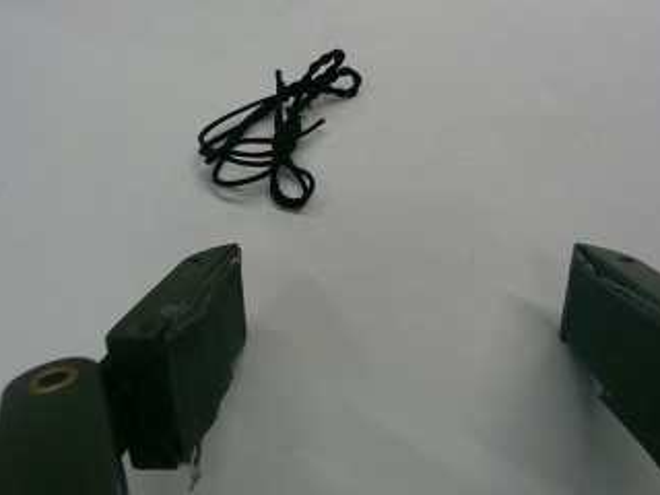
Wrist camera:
which of the point at (539, 211) and the point at (605, 320) does the camera see from farther away
Answer: point at (539, 211)
distance camera the point at (71, 73)
[metres] Number only.
Answer: 0.185
What's the as-the-crow-flies distance from the point at (475, 450) to the point at (539, 211)? [metres] Number only.
Answer: 0.073
Please tell me the depth of the point at (508, 302) as seen from the camera. [metres] Number only.
Answer: 0.112
distance camera the point at (475, 450)
[metres] Number only.
Answer: 0.092
Distance of the point at (271, 149) from the lens? [metres] Number only.
Answer: 0.151
Camera-to-point at (374, 79) range? [metres] Number only.
Answer: 0.174
how far is the point at (271, 149) from the point at (71, 73) in real life
[metres] Number only.
Answer: 0.096
